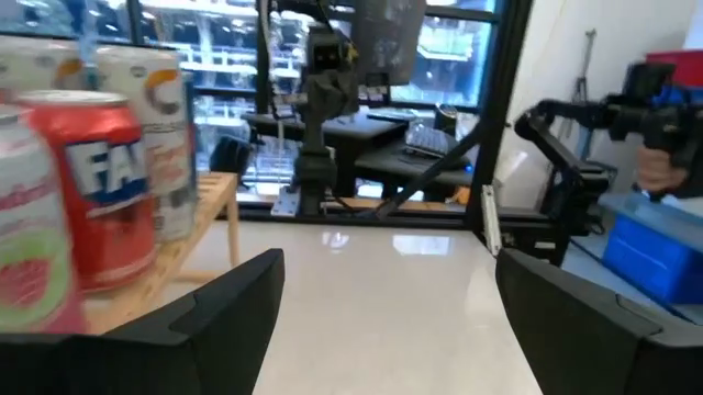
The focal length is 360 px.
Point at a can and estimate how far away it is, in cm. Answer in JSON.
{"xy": [140, 70], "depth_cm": 24.6}
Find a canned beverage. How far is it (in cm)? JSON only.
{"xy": [86, 124], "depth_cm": 19.6}
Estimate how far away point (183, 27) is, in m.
3.13
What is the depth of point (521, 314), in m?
0.09
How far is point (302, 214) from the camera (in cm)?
76.6
